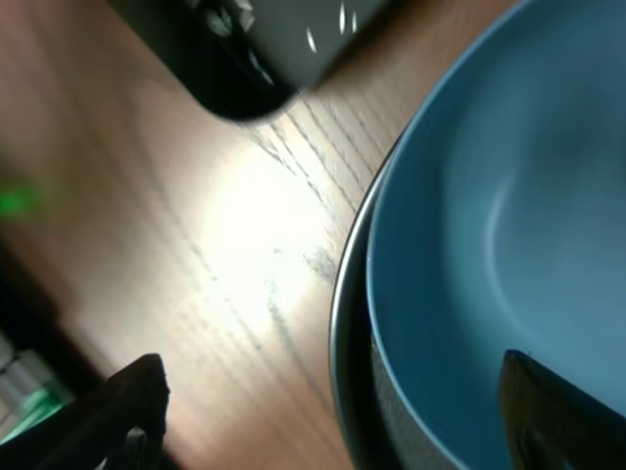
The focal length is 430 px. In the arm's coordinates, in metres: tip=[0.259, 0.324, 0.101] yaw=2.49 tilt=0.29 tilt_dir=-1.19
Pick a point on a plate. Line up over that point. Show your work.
Plate: at (561, 247)
Going straight down, the gripper lands at: (376, 281)
Error right in the image ~ 0.070 m
Error up in the image ~ 0.007 m
Image right, in the arm's axes = (cos(yaw), sin(yaw)) = (cos(2.49), sin(2.49)) = (-0.795, 0.606)
Image up, in the arm's axes = (-sin(yaw), cos(yaw)) = (-0.606, -0.795)
Move = error right * image right + error up * image up = 0.070 * (-0.795, 0.606) + 0.007 * (-0.606, -0.795) = (-0.060, 0.037) m
Goal = tip + move = (0.259, 0.324) + (-0.060, 0.037) = (0.199, 0.361) m
Distance to move = sqrt((-0.060)**2 + 0.037**2) = 0.070 m
Already lined up (within 0.02 m)? 0.070 >= 0.02, so no
